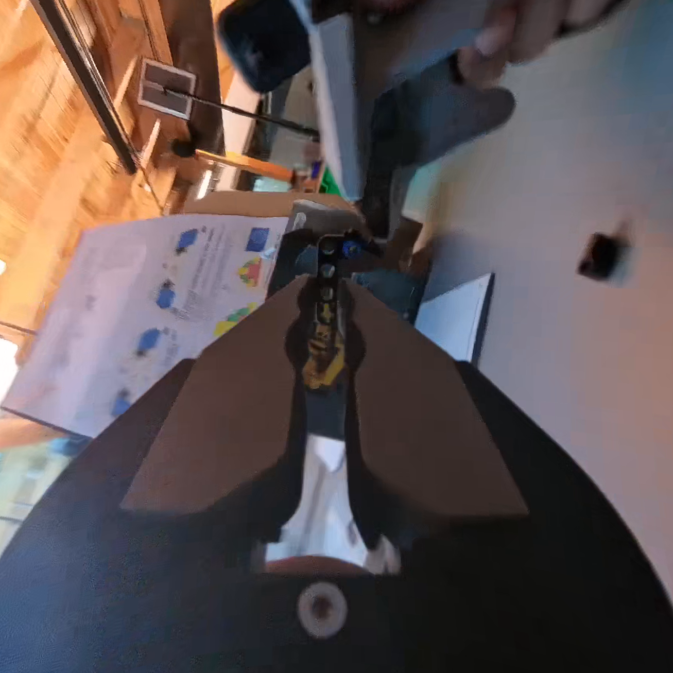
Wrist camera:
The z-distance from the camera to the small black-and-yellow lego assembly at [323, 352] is 32.3 centimeters.
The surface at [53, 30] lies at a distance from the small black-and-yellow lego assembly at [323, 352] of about 426.9 centimeters.
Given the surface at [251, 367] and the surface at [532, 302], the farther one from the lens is the surface at [532, 302].
